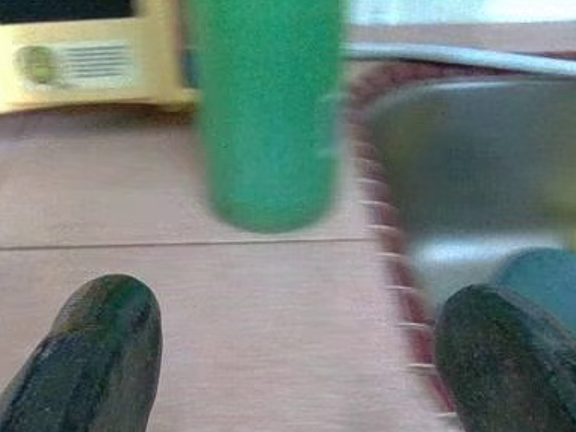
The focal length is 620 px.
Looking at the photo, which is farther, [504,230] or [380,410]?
[504,230]

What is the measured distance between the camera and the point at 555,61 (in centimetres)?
40.1

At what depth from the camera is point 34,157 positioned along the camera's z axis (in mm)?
305

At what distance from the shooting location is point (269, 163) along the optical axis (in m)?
0.236

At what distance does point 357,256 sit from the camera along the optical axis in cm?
24.4

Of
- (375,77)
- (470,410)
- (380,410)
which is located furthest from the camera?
(375,77)

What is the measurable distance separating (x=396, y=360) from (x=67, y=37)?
8.15 inches

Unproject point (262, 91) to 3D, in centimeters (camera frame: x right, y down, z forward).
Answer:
(-0.9, -4.4, 22.0)

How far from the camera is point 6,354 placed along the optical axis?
7.87 inches

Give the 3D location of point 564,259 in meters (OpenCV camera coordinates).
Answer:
(0.167, 0.027, 0.373)

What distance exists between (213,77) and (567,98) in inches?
11.12

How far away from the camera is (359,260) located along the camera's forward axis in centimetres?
24.2

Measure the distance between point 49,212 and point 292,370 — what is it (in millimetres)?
140

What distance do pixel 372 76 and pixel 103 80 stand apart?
0.563 feet

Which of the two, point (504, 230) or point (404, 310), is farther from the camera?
point (504, 230)

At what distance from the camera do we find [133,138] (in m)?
0.320

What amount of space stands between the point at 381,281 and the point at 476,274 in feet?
0.790

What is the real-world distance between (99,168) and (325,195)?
0.115 metres

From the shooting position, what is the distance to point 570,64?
40.0cm

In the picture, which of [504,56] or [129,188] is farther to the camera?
[504,56]

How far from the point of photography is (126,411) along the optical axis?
0.258 ft

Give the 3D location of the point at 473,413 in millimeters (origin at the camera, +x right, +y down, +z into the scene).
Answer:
(28, 30, 91)

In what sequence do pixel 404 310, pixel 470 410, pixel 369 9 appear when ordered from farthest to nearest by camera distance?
1. pixel 369 9
2. pixel 404 310
3. pixel 470 410
